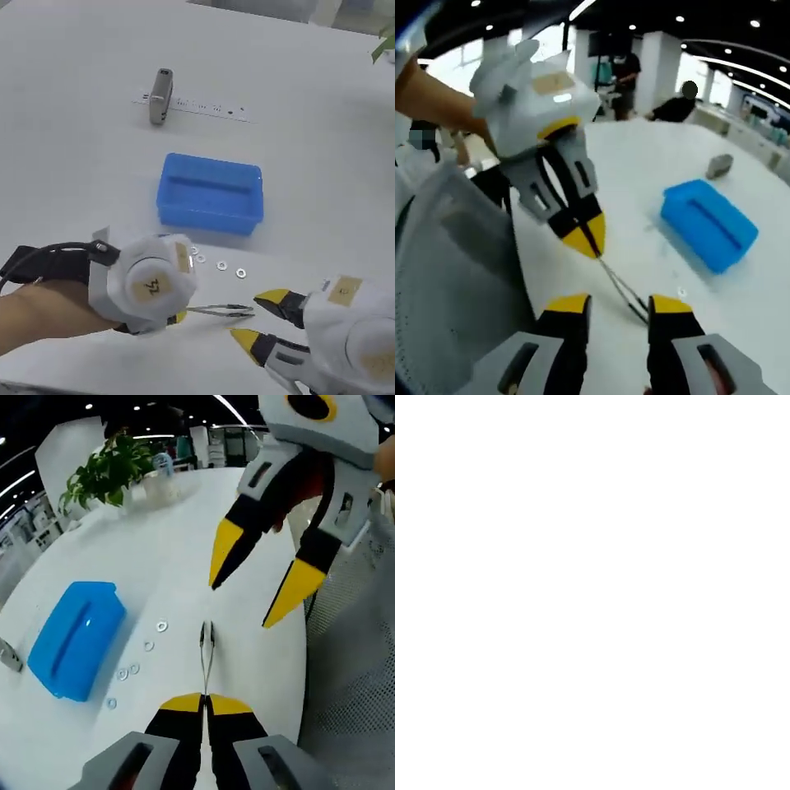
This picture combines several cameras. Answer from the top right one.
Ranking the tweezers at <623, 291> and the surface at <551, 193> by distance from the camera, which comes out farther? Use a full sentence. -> Given the tweezers at <623, 291> and the surface at <551, 193>, the farther one from the lens is the tweezers at <623, 291>.
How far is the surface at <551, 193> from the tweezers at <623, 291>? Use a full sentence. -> The distance separating the surface at <551, 193> and the tweezers at <623, 291> is roughly 15.5 cm.
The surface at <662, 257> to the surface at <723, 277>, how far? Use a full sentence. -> The segment joining the surface at <662, 257> and the surface at <723, 277> has a length of 11.5 cm.
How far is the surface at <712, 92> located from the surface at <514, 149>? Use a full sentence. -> distance from the surface at <712, 92> to the surface at <514, 149> is roughly 604.3 cm
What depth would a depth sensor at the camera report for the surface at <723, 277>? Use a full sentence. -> The distance between the lens and the surface at <723, 277> is 19.8 cm.
